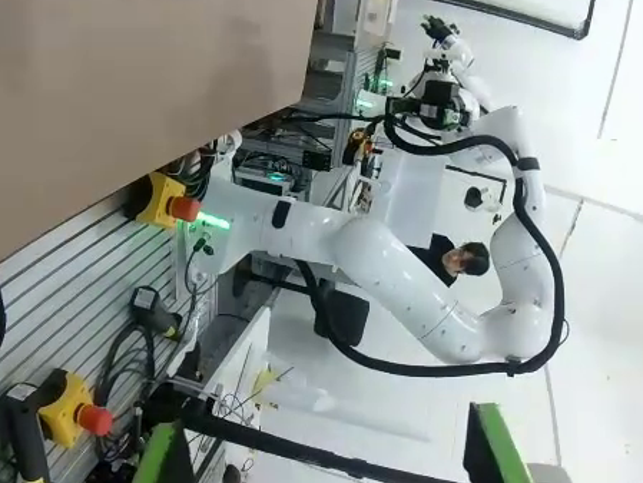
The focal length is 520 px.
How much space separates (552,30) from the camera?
3564 millimetres

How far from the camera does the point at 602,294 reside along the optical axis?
4.22 m

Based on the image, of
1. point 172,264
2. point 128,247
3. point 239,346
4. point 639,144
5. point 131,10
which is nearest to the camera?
point 131,10

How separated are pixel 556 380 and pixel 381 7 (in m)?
2.99

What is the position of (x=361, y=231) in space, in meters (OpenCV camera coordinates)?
(0.070, -0.018, 0.904)

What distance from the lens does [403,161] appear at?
2.89 meters

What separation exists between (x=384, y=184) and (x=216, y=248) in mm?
2055

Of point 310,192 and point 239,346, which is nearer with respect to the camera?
point 239,346

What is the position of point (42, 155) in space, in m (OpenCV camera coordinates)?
(-0.220, -0.072, 0.367)

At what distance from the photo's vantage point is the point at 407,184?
9.609 ft

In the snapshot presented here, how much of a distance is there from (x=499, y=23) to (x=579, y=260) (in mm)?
2108

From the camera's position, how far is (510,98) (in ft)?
12.73

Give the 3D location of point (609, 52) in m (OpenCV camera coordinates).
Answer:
(2.289, -1.543, 3.517)

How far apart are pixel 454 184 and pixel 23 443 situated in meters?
3.73

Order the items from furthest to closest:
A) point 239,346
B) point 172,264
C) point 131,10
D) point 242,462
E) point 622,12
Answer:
1. point 622,12
2. point 242,462
3. point 239,346
4. point 172,264
5. point 131,10

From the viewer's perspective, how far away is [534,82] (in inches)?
148.64

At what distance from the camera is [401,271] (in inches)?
34.44

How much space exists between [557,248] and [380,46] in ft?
8.29

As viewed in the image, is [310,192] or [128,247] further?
[310,192]

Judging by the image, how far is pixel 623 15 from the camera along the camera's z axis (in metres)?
3.37

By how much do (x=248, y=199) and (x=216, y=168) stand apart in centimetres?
10.2

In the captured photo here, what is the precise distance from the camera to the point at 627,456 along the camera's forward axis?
2949 mm

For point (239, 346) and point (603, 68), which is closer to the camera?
point (239, 346)
